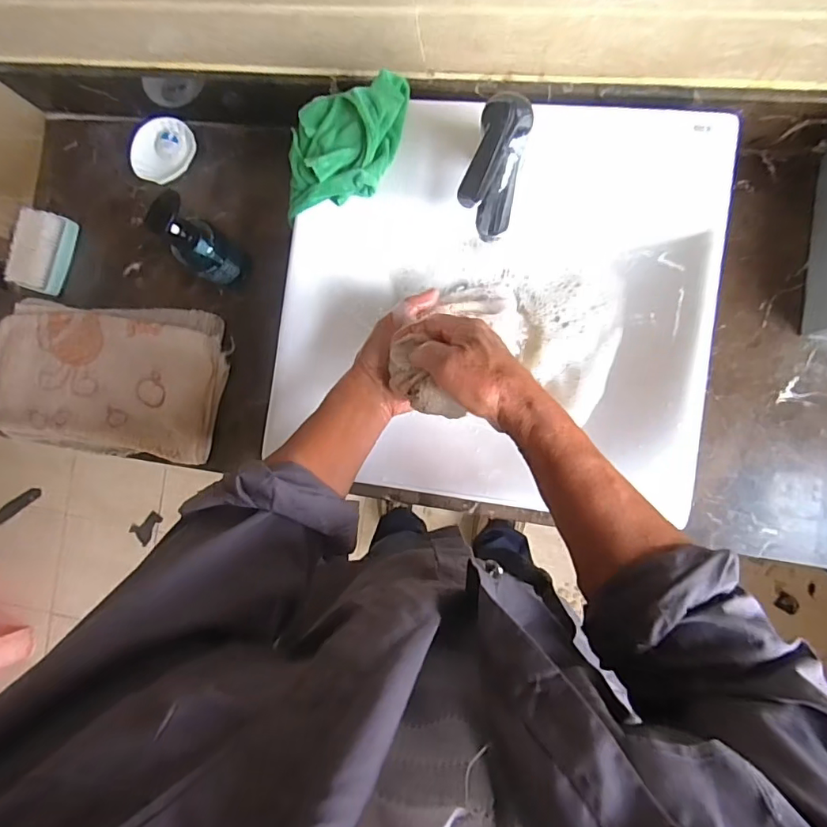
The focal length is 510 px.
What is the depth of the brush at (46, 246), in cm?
83.8
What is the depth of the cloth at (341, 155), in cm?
58.8
